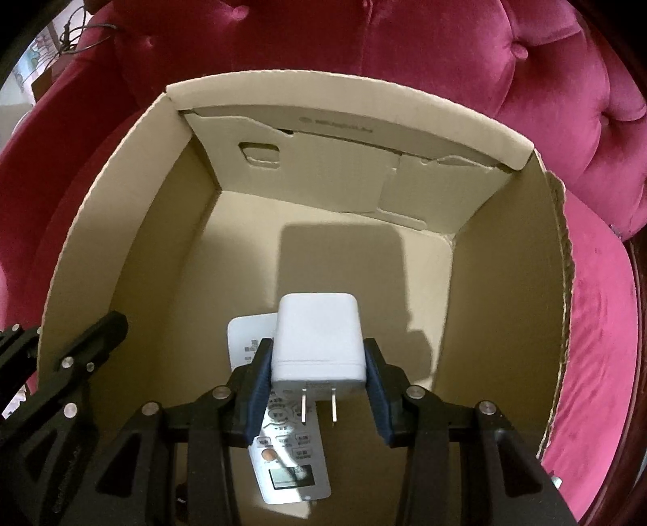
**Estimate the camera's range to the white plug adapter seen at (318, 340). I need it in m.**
0.110 meters

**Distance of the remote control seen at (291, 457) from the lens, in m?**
0.128 meters

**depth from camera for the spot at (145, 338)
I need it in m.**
0.142 meters

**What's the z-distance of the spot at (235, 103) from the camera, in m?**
0.109 meters

